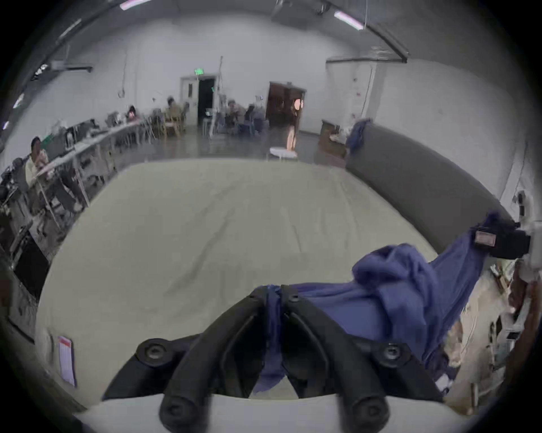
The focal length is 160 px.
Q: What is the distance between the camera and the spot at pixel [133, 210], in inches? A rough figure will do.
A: 22 inches
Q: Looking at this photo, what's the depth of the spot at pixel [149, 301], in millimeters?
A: 306 millimeters
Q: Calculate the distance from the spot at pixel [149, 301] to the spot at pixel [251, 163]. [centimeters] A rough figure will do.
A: 103 centimeters
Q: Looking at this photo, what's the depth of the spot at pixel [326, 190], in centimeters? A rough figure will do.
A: 93 centimeters
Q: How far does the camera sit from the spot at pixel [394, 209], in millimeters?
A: 912 millimeters
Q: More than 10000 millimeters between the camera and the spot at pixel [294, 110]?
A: no
